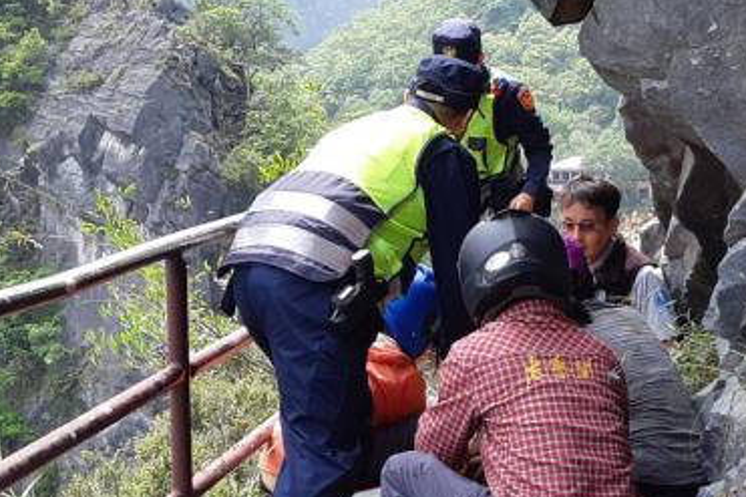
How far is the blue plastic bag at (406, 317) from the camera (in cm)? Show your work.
Endpoints: (422, 264), (404, 353)
True span ≈ 29.8 cm
Span in pixels = √((422 - 404)² + (353 - 264)²) = 91 px
Focal length ≈ 1280 px
Distance from the camera = focal length · true span / span in pixels = 1280 · 29.8 / 91 = 419.2 cm
